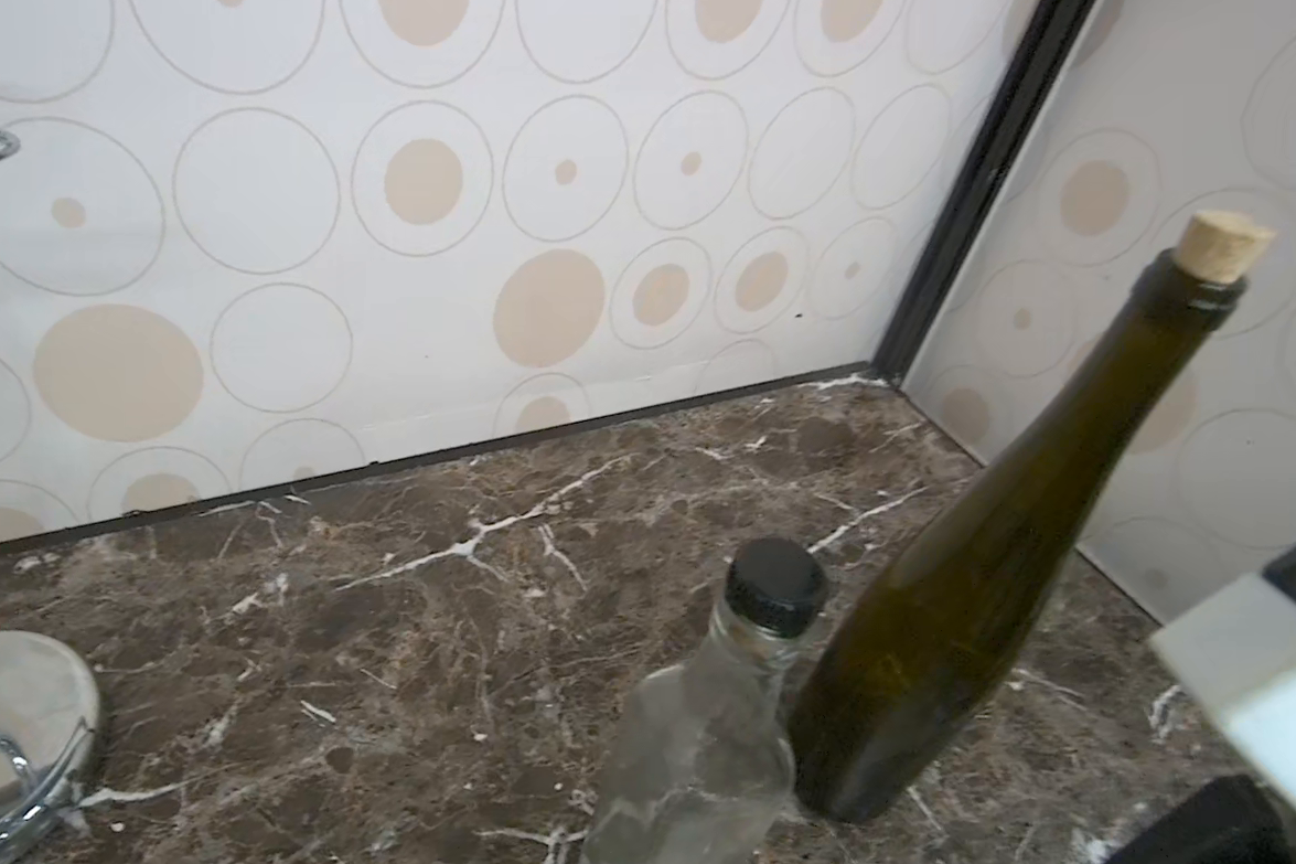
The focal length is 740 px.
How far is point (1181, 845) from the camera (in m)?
0.180
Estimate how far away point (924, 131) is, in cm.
67.2
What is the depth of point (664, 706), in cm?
26.9
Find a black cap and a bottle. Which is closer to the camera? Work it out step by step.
Black cap: pixel (772, 585), depth ≈ 21.4 cm
Bottle: pixel (919, 653), depth ≈ 35.8 cm
Depths: 21.4 < 35.8
Answer: black cap
